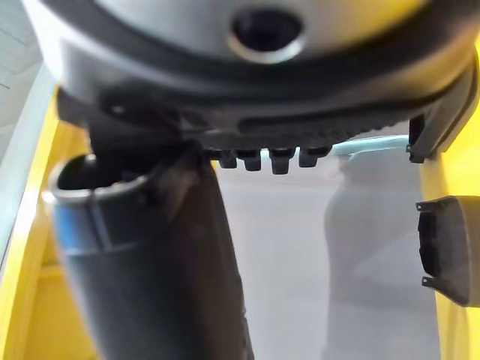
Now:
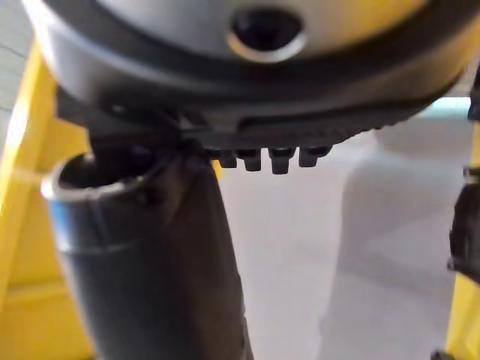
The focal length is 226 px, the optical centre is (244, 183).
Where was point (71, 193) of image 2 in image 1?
on the gripper
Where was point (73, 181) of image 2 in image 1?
on the gripper
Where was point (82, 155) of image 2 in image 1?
on the gripper
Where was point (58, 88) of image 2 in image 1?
on the gripper
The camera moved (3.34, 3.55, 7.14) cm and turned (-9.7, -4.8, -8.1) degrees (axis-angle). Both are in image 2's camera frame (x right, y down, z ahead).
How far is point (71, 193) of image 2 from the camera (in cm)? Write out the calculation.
In image 1: it moves with the camera, so can't triangulate
Estimated depth ≈ 4.5 cm
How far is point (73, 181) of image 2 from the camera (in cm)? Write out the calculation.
In image 1: it moves with the camera, so can't triangulate
Estimated depth ≈ 5.3 cm
